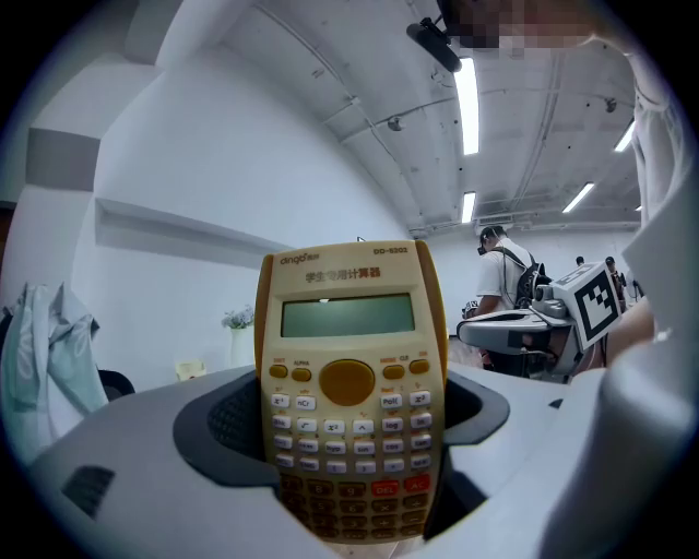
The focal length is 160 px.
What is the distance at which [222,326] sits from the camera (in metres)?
0.768

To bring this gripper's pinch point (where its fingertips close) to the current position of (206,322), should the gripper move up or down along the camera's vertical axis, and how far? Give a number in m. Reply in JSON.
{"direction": "down", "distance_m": 0.180}

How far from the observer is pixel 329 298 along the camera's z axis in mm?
91

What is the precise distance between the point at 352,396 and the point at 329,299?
52 millimetres

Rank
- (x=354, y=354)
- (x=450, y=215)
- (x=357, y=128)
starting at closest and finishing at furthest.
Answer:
1. (x=354, y=354)
2. (x=357, y=128)
3. (x=450, y=215)

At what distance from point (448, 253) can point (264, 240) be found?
16.594 ft

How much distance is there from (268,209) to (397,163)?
2293mm

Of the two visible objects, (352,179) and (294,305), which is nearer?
(294,305)

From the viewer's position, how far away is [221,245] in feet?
2.637

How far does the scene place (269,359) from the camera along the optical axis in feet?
0.263

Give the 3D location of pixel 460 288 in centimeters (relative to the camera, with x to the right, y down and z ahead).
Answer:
(307.1, 27.6, 408.3)

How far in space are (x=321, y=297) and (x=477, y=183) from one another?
439.3cm

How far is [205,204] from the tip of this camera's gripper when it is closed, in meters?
0.942

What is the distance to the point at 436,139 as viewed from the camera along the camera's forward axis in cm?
182.0

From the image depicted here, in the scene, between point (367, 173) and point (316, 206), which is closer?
point (316, 206)

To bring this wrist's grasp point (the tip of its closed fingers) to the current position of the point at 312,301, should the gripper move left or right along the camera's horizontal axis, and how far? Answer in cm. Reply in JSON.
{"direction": "left", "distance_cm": 2.9}

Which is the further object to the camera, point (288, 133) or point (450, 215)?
point (450, 215)

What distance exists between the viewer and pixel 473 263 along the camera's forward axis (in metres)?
4.079

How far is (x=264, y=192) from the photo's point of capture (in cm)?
89.1

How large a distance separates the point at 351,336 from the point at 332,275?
0.034m

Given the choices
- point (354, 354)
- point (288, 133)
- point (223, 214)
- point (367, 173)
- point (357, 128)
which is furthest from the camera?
point (367, 173)

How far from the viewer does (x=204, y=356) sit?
65.6cm

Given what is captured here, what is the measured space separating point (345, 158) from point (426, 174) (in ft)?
5.702

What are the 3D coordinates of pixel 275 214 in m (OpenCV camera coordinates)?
(-0.471, -0.411, 0.959)

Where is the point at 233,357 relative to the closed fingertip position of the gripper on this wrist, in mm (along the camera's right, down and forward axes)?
(-528, 298, 494)

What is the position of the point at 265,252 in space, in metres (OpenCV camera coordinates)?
(-0.582, -0.182, 1.065)

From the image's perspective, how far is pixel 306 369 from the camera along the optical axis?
78 mm
